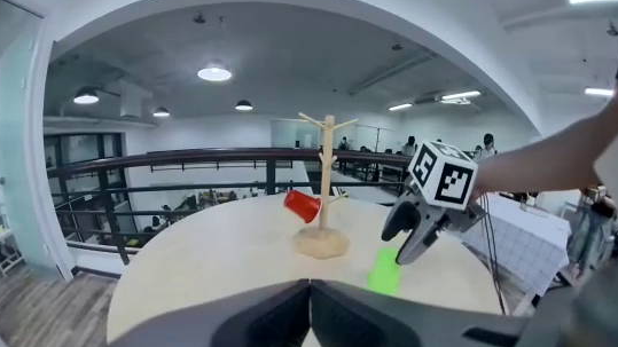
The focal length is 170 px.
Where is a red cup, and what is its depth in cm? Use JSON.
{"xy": [304, 205], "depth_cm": 42.0}
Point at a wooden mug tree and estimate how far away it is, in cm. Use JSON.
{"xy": [325, 242], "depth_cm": 47.1}
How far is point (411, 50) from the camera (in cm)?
294.0
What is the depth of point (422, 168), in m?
0.224
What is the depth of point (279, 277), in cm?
34.7
